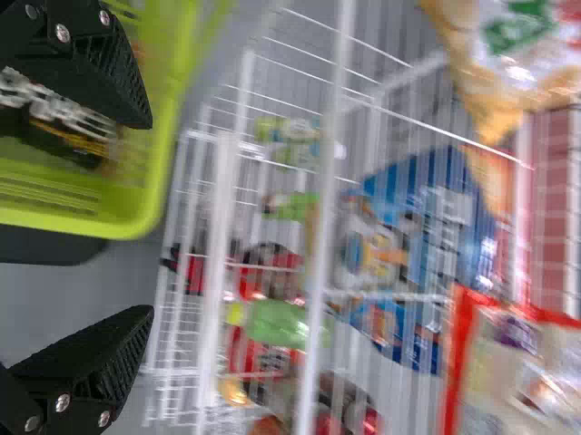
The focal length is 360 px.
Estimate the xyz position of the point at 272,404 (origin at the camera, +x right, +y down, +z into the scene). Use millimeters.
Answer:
(-31, 271, 507)

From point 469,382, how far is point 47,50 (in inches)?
14.53

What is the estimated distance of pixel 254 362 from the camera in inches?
23.45

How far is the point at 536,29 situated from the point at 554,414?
31.9 cm

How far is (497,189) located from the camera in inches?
15.79

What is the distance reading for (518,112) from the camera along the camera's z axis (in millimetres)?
352

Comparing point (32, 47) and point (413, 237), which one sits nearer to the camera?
point (32, 47)

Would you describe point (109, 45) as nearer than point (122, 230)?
Yes

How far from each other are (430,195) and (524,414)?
0.228 metres

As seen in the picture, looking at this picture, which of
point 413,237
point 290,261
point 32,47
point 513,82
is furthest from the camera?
point 290,261

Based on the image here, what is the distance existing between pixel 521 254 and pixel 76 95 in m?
0.431

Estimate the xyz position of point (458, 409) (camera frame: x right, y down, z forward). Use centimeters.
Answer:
(14.8, 17.6, 32.0)

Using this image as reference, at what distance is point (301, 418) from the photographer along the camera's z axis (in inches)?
10.40

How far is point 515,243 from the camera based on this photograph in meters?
0.395

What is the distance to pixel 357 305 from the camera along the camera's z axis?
459mm

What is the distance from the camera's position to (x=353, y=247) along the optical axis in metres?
0.483

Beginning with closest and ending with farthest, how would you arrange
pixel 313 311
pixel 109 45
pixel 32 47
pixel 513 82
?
pixel 32 47
pixel 109 45
pixel 313 311
pixel 513 82

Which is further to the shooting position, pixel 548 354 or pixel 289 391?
pixel 289 391

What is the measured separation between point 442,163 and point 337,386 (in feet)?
1.071

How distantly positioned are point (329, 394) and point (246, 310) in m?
0.166

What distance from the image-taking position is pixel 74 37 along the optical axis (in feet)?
0.323

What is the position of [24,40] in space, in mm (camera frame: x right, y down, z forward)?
(-67, -44, 88)

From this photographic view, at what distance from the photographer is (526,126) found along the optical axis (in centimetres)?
40.1
